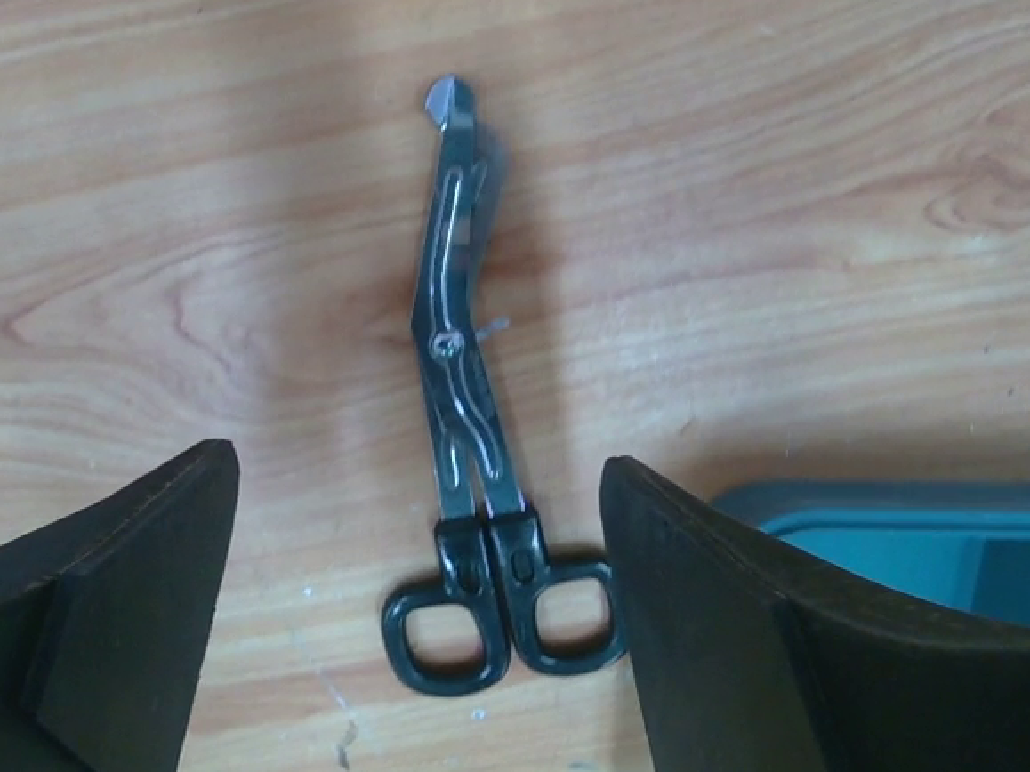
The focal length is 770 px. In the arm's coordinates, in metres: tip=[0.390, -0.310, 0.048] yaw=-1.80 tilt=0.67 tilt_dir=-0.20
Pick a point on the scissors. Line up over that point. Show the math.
Scissors: pixel (502, 570)
Spot straight below the gripper: (420, 425)
Error right in the image ~ 0.021 m
Error up in the image ~ -0.035 m
Image right, in the arm's axes = (cos(yaw), sin(yaw)) = (cos(-1.80), sin(-1.80)) = (-0.227, -0.974)
Image up, in the arm's axes = (-sin(yaw), cos(yaw)) = (0.974, -0.227)
Move = error right * image right + error up * image up = 0.021 * (-0.227, -0.974) + (-0.035) * (0.974, -0.227) = (-0.039, -0.013) m
Target = tip + move = (0.390, -0.310) + (-0.039, -0.013) = (0.351, -0.323) m
Distance to move = sqrt((-0.039)**2 + (-0.013)**2) = 0.041 m
Lined up already (within 0.02 m)? 0.041 >= 0.02, so no
